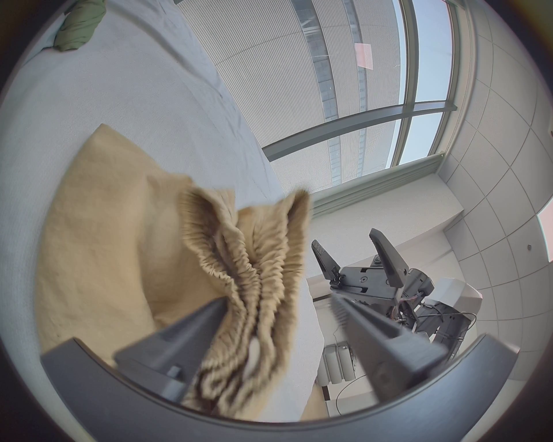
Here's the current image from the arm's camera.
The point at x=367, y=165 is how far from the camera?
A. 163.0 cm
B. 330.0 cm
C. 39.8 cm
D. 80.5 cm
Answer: A.
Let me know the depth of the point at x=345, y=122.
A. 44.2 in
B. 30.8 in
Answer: A.
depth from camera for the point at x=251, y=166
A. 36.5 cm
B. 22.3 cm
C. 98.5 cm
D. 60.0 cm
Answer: D.
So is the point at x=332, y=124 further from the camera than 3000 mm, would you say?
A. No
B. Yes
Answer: A.
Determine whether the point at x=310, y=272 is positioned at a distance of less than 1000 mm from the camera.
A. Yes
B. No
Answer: B.
